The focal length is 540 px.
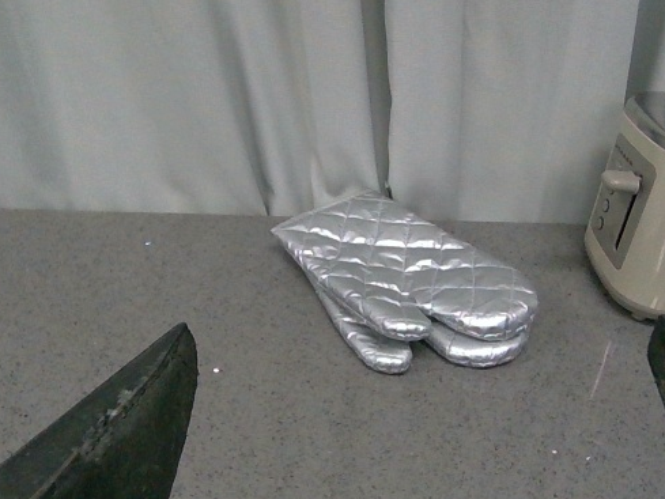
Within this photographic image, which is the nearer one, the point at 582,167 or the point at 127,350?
the point at 127,350

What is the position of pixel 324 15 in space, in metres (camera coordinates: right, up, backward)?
(-0.008, 0.236, -0.541)

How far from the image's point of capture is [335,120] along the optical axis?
0.609 meters

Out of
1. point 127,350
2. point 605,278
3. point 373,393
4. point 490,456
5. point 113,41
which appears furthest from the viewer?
point 113,41

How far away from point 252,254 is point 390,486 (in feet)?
1.053

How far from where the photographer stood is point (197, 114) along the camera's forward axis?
628mm

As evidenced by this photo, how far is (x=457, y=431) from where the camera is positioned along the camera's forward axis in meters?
0.422

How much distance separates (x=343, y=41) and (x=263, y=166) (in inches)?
7.36

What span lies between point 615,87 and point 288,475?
0.503 metres

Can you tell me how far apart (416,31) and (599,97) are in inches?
8.45

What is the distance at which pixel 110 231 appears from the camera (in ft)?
2.201

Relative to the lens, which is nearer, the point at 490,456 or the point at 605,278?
the point at 490,456

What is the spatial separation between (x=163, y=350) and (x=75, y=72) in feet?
2.032

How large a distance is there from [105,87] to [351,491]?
501 millimetres

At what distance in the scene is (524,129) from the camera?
60.8 centimetres

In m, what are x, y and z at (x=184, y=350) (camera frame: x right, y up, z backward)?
(-0.025, -0.017, -0.094)

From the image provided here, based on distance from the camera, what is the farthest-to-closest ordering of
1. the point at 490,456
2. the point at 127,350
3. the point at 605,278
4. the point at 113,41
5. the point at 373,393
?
the point at 113,41 → the point at 605,278 → the point at 127,350 → the point at 373,393 → the point at 490,456

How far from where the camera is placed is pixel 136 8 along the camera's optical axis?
22.25 inches

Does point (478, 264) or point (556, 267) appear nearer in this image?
point (478, 264)

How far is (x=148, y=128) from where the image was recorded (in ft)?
2.111

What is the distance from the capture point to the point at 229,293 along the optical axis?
572 mm

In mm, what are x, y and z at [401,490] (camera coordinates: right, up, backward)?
(49, -169, -382)

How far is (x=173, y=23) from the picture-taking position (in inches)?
22.44
